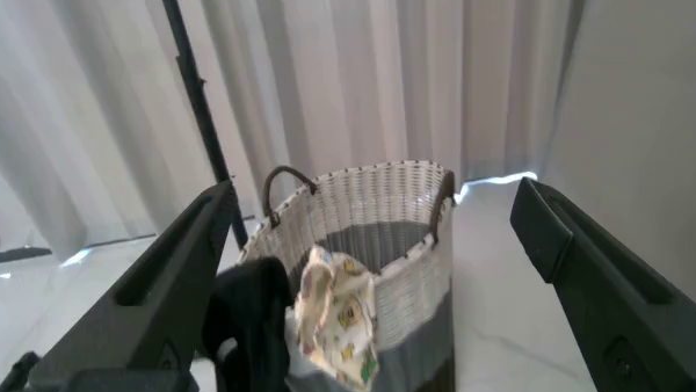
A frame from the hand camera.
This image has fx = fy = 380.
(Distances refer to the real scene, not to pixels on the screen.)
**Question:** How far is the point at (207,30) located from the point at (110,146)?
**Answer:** 58.0 cm

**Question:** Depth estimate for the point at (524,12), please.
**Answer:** 134.8 cm

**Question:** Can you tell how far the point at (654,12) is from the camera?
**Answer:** 88.7 cm

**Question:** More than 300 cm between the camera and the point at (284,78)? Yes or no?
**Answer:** No

